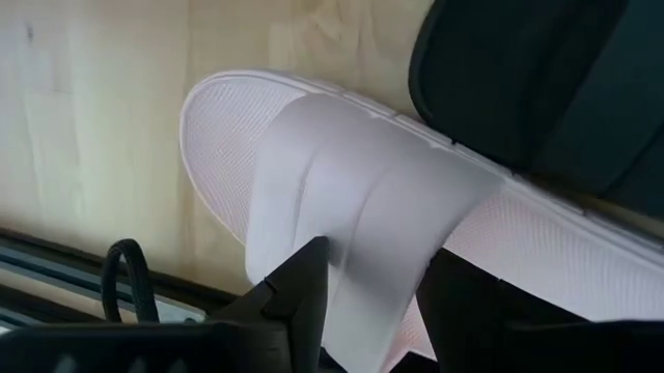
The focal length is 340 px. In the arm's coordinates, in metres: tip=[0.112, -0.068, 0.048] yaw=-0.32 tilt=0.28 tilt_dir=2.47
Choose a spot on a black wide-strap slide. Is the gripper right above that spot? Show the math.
Black wide-strap slide: at (535, 83)
Spot straight below the gripper: (365, 248)
Offset right in the image ≈ 0.054 m
Offset up in the image ≈ 0.053 m
Image right, in the arm's axes = (cos(yaw), sin(yaw)) = (cos(-0.32), sin(-0.32)) = (0.949, -0.315)
Image up, in the arm's axes = (-sin(yaw), cos(yaw)) = (0.315, 0.949)
Move = offset right × image right + offset up × image up = 0.054 × (0.949, -0.315) + 0.053 × (0.315, 0.949) = (0.068, 0.033) m
New position = tip + move = (0.112, -0.068) + (0.068, 0.033) = (0.180, -0.035) m
Length of the move = √(0.068² + 0.033²) = 0.076 m
Lined up (within 0.02 m)? 0.076 ≥ 0.02, so no
